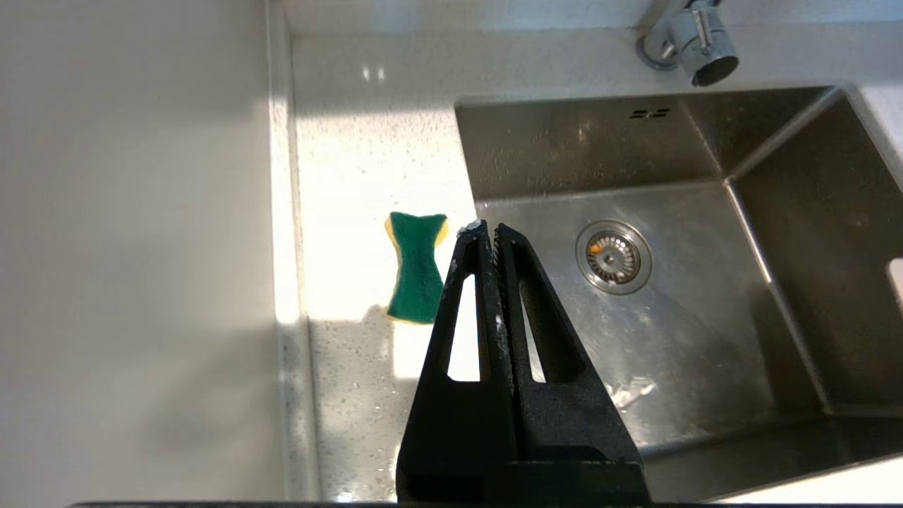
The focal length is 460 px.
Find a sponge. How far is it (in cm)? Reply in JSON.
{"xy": [418, 233], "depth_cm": 37.9}
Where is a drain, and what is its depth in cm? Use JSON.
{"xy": [612, 249], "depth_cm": 66.9}
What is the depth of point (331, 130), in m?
0.42
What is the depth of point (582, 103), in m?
0.51
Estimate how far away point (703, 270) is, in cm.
67.5
